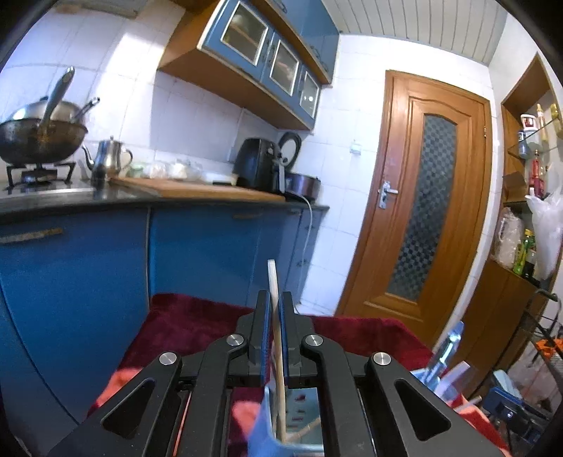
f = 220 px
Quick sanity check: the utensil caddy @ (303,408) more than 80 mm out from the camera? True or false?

true

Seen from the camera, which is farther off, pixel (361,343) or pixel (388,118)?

pixel (388,118)

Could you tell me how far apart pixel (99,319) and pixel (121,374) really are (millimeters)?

approximately 250 mm

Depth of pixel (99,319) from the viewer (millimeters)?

approximately 342 mm

